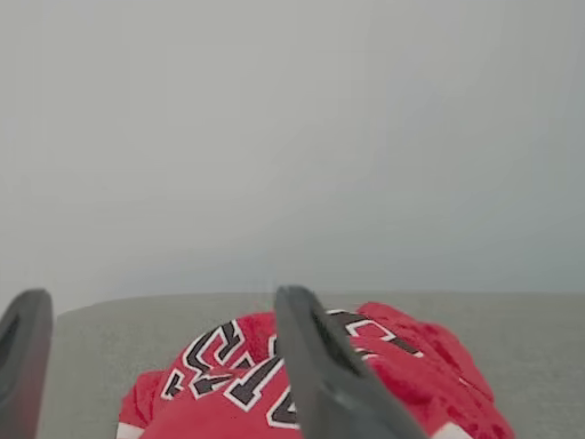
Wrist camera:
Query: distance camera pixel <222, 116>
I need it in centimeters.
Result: 51.0cm.
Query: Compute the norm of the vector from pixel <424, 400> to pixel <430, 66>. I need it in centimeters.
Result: 29.9cm.
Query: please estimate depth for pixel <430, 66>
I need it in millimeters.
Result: 489mm.
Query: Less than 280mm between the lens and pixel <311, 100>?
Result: No.
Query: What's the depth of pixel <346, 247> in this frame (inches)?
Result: 23.1in.
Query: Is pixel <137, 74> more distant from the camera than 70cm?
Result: No.
